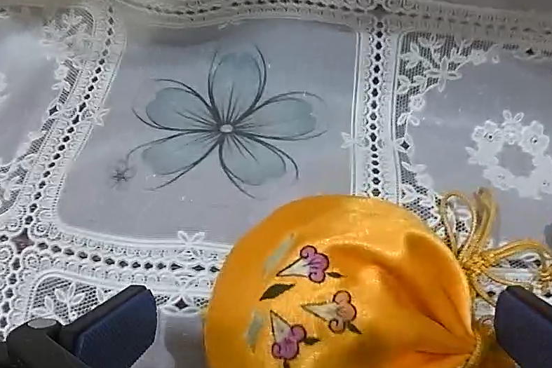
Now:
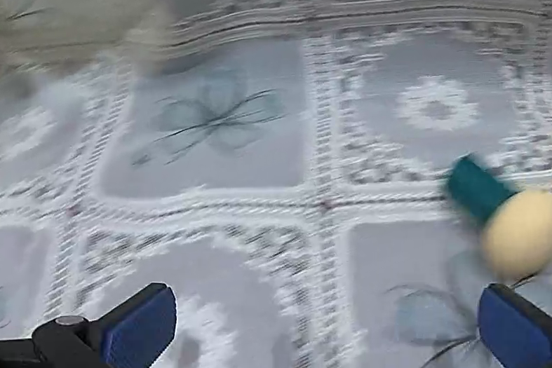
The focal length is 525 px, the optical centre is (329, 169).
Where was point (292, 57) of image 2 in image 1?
[340, 54]
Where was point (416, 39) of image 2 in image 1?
[506, 63]
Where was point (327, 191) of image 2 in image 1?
hidden
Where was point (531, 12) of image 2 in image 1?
out of view
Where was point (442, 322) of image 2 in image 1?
out of view
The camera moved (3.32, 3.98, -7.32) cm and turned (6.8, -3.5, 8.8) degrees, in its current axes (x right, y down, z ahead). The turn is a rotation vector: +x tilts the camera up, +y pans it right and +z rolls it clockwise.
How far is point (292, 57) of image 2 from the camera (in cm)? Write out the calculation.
Same point in image 1: (340, 54)
Lens distortion: small
With the camera's turn undone = (340, 54) rotated by (-6.8, 3.5, -8.8) degrees = (359, 115)
Shift in x = 359 - 292 = 67 px
Pixels from centre = 359 - 329 = 30 px
Depth = (focal length · move right - pixels from centre · move ahead) / shift = (525 · 3.32 - 30 · (-7.32)) / 67 = (1743 - (-219.6)) / 67 = 1962.6 / 67 = 29.3 cm
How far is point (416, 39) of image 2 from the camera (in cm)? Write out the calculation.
Same point in image 1: (506, 63)
Lens distortion: too large to triangulate
Estimated depth ≈ 27.6 cm
